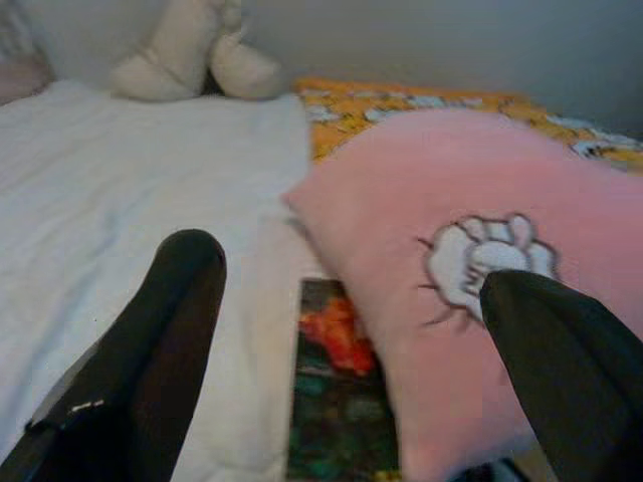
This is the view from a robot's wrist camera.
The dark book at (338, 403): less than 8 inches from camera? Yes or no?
No.
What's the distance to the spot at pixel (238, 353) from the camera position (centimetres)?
35.1 centimetres.
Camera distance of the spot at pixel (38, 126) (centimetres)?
88.6 centimetres.
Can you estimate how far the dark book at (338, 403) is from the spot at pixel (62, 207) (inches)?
18.8 inches.
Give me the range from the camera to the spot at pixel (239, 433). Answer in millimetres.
302 millimetres.
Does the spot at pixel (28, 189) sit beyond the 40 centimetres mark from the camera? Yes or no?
Yes.
